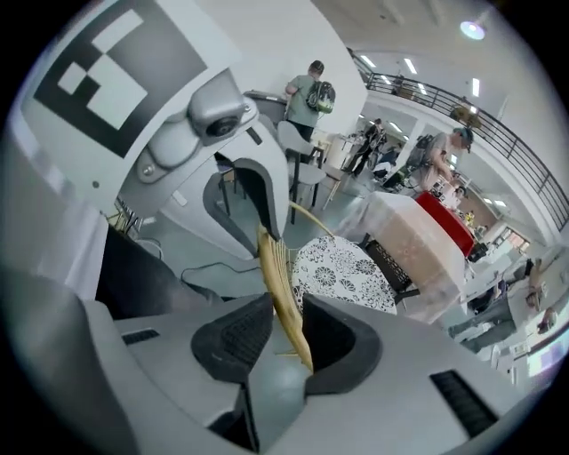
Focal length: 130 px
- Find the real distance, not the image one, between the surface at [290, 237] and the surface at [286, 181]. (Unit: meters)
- 1.081 meters.
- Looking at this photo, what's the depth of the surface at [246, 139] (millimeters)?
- 100 millimeters.
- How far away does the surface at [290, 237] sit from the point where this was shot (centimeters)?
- 119.9 centimeters.
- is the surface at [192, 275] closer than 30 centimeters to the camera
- No.
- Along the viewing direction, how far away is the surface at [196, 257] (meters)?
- 0.830 meters.
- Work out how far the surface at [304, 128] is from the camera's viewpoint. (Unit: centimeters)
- 150.7 centimeters.
